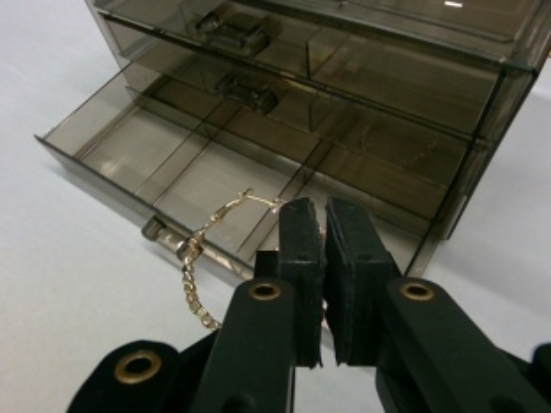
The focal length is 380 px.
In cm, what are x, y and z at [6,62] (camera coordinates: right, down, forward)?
(-23.4, -12.5, 33.6)

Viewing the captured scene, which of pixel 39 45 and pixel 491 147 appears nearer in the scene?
pixel 491 147

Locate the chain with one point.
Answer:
(200, 258)

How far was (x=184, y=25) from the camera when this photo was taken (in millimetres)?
190

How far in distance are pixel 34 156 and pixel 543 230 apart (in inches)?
12.41

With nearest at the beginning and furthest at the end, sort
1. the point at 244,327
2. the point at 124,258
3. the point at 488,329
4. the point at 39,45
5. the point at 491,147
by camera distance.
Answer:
the point at 244,327 < the point at 491,147 < the point at 488,329 < the point at 124,258 < the point at 39,45

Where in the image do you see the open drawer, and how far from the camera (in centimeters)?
(131, 143), 25.9 centimeters

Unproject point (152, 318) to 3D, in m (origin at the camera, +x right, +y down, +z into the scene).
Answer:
(-0.061, 0.055, 0.190)

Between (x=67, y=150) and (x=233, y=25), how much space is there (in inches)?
5.75

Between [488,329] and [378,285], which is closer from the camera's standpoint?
[378,285]

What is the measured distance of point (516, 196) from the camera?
0.20 metres

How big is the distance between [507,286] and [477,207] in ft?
0.15

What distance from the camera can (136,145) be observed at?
257mm

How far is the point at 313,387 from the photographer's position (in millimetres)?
165

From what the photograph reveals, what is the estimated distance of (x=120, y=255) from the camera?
21.3 centimetres

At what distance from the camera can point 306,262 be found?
0.250 ft

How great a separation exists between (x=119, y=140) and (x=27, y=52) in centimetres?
16.6

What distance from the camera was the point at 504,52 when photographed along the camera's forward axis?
0.372 feet

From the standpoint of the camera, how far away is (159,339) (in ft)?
0.60
